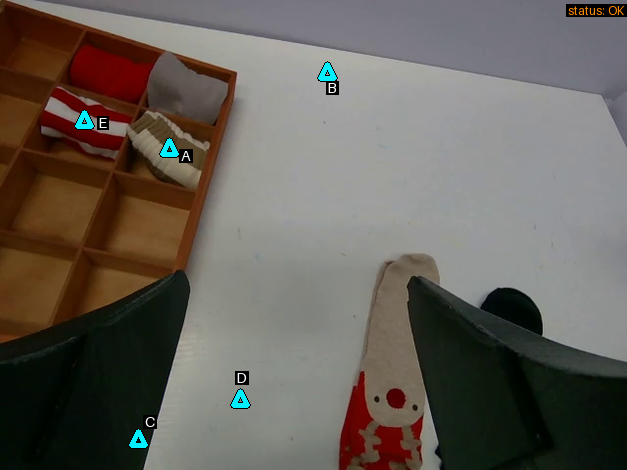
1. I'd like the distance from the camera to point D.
Roughly 0.374 metres.
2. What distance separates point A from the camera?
Approximately 0.401 metres.
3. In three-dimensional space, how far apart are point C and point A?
Approximately 0.345 metres.
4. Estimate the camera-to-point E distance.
I'd say 0.390 metres.
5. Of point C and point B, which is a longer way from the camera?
I think point B.
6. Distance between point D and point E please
Looks like 0.324 metres.
